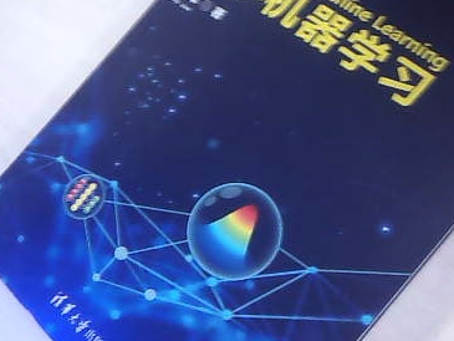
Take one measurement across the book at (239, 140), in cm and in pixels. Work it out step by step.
Real size: about 19.6 cm
Opposite edges: (121, 40), (405, 283)
Size in pixels = sqrt((405 - 121)^2 + (283 - 40)^2) = 374 px
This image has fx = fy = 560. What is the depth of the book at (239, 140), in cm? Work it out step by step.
Distance from the camera = focal length * real size / size in pixels = 560 * 19.6 / 374 = 29.3 cm
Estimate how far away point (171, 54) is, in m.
0.310
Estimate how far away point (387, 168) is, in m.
0.267
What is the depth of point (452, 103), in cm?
26.7
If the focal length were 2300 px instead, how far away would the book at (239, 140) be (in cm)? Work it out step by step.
Distance from the camera = focal length * real size / size in pixels = 2300 * 19.6 / 374 = 120.5 cm
